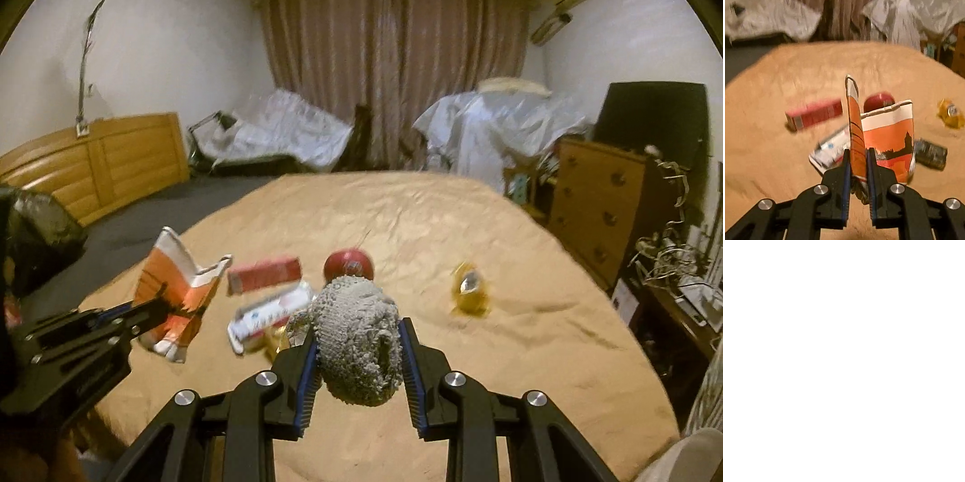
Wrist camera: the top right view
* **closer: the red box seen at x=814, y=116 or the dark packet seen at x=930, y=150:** The dark packet
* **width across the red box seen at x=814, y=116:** 51 millimeters
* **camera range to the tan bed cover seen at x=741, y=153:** 303 millimeters
